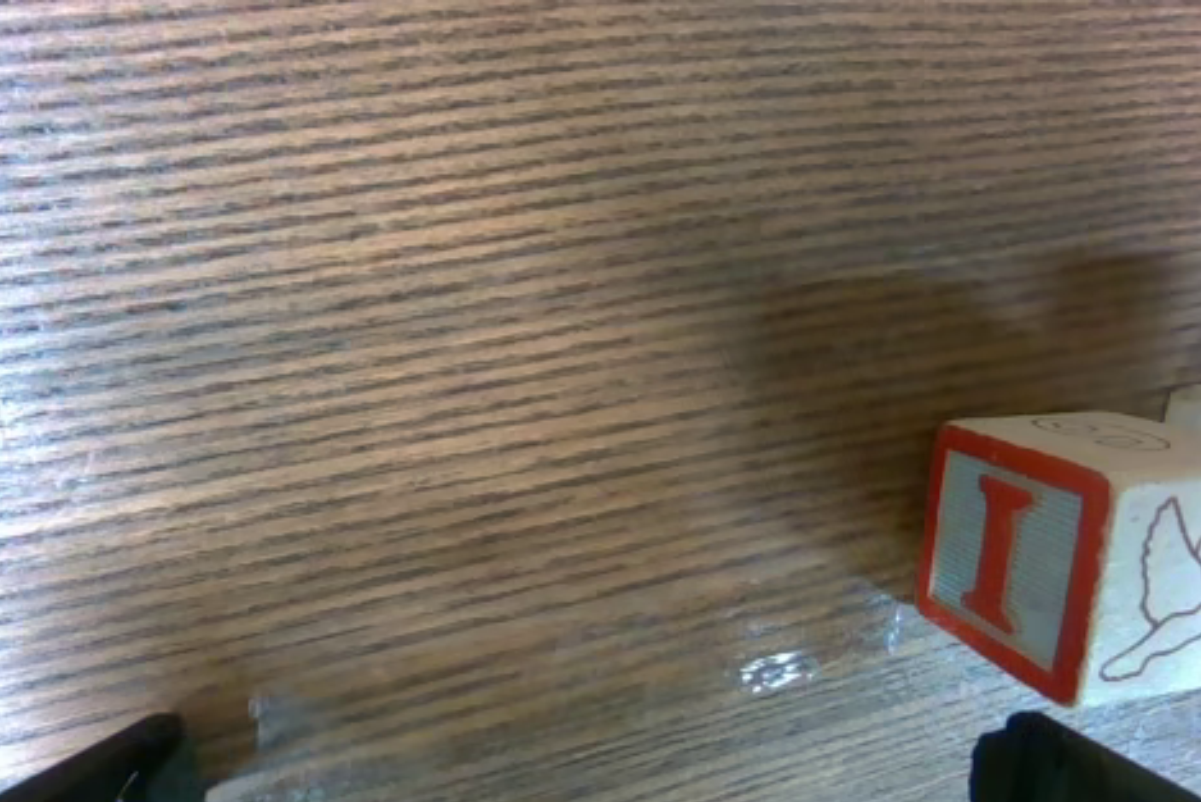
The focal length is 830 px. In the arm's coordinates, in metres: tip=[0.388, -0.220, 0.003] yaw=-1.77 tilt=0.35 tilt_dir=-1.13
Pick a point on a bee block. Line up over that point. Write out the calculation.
Bee block: pixel (1112, 521)
Spot straight below the gripper: (559, 688)
Error right in the image ≈ 0.056 m
Error up in the image ≈ 0.028 m
Image right, in the arm's axes = (cos(yaw), sin(yaw)) = (cos(-1.77), sin(-1.77)) = (-0.198, -0.980)
Image up, in the arm's axes = (-sin(yaw), cos(yaw)) = (0.980, -0.198)
Move = error right · image right + error up · image up = 0.056 · (-0.198, -0.980) + 0.028 · (0.980, -0.198) = (0.016, -0.060) m
New position = tip + move = (0.388, -0.220) + (0.016, -0.060) = (0.404, -0.280) m
Distance to move = √(0.016² + (-0.060)²) = 0.062 m
Lined up already (within 0.02 m)? 0.062 ≥ 0.02, so no
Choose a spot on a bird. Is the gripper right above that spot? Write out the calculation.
Bird: pixel (1197, 572)
Spot straight below the gripper: (559, 688)
Error right in the image ≈ 0.070 m
Error up in the image ≈ 0.020 m
Image right, in the arm's axes = (cos(yaw), sin(yaw)) = (cos(-1.77), sin(-1.77)) = (-0.198, -0.980)
Image up, in the arm's axes = (-sin(yaw), cos(yaw)) = (0.980, -0.198)
Move = error right · image right + error up · image up = 0.070 · (-0.198, -0.980) + 0.020 · (0.980, -0.198) = (0.006, -0.073) m
New position = tip + move = (0.388, -0.220) + (0.006, -0.073) = (0.394, -0.293) m
Distance to move = √(0.006² + (-0.073)²) = 0.073 m
Lined up (within 0.02 m)? 0.073 ≥ 0.02, so no
